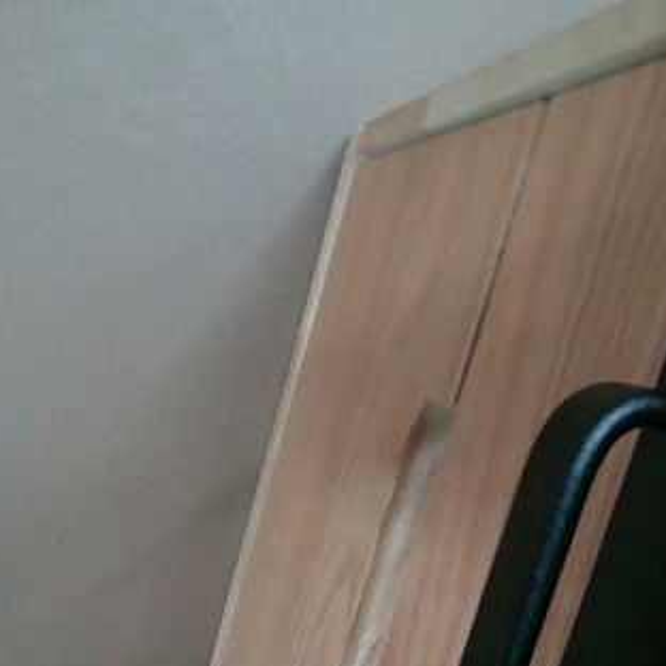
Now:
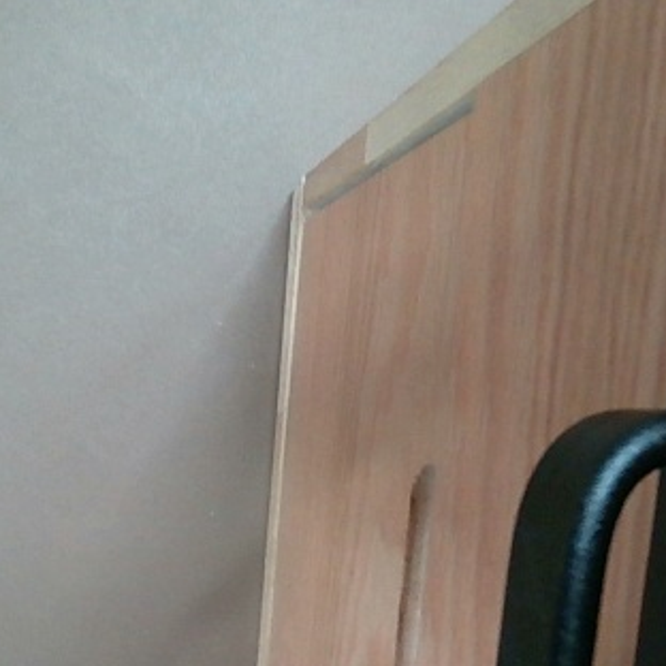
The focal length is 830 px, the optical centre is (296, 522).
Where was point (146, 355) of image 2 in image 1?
[190, 261]
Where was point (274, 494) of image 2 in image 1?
[281, 408]
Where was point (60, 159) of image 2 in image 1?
[146, 63]
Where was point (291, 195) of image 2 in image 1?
[347, 139]
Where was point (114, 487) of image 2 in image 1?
[140, 376]
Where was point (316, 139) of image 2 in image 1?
[380, 91]
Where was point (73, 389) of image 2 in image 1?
[120, 279]
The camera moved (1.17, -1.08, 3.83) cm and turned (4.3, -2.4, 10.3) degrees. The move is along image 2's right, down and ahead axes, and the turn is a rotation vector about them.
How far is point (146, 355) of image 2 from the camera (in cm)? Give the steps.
Same point in image 1: (190, 261)
Lens distortion: small
Corrected for the turn = (190, 261) rotated by (-4.3, 2.4, -10.3) degrees = (188, 348)
Disparity in x = 188 - 146 = 42 px
Pixels from centre = 188 - 296 = -108 px
Depth = (focal length * move right - pixels from centre * move ahead) / disparity = (830 * 1.17 - (-108) * 3.83) / 42 = (971.1 - (-413.64)) / 42 = 1384.74 / 42 = 33.0 cm
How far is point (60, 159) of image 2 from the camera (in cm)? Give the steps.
Same point in image 1: (146, 63)
Lens distortion: small
Corrected for the turn = (146, 63) rotated by (-4.3, 2.4, -10.3) degrees = (116, 173)
Disparity in x = 116 - 60 = 56 px
Pixels from centre = 116 - 296 = -180 px
Depth = (focal length * move right - pixels from centre * move ahead) / disparity = (830 * 1.17 - (-180) * 3.83) / 56 = (971.1 - (-689.4)) / 56 = 1660.5 / 56 = 29.7 cm
